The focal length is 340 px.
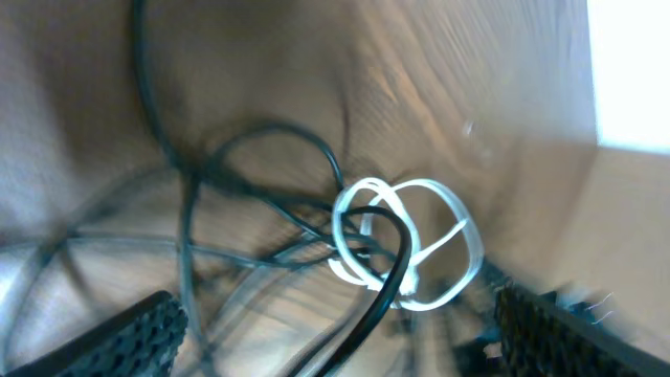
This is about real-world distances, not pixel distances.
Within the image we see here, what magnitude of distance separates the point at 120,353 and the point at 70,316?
10.8 centimetres

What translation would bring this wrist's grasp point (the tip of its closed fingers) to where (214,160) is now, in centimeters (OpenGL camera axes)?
(-6.3, 4.8, -7.8)

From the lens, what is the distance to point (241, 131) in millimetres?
179

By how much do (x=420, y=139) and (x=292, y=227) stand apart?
0.451ft

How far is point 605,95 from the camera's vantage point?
64.0 centimetres

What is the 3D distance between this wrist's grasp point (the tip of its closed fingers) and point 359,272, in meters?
0.160

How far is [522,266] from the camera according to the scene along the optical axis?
56.8 cm

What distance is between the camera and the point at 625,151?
72.5 centimetres

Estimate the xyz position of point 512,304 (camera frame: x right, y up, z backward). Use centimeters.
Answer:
(4.4, -2.9, -8.4)

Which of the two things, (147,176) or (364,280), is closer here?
(147,176)

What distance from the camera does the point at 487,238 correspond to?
435 mm

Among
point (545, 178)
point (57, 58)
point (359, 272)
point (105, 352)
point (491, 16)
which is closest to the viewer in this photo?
point (105, 352)

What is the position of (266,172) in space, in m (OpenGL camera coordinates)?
(-0.042, 0.010, -0.196)

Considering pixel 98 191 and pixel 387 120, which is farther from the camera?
pixel 387 120

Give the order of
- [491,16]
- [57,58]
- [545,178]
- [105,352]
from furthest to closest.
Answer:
[545,178]
[491,16]
[57,58]
[105,352]

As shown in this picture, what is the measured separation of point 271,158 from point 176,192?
54 millimetres

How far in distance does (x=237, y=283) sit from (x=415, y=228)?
174 mm

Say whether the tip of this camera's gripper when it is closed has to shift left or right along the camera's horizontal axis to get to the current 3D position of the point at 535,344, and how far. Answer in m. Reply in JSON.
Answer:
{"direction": "right", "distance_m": 0.045}

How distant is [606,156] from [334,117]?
0.792 meters

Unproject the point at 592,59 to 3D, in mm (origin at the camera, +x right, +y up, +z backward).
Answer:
(416, 213, -552)

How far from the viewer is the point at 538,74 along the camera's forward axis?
42.1 centimetres

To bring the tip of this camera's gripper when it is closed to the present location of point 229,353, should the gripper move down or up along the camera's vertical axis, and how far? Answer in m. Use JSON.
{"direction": "down", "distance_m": 0.068}

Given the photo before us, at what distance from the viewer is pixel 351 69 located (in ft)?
0.719

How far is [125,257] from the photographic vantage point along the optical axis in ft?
0.513

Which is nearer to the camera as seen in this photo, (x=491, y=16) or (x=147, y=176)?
(x=147, y=176)

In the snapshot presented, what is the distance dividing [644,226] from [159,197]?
0.842 m

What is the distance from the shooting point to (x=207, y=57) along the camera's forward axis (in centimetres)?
15.9
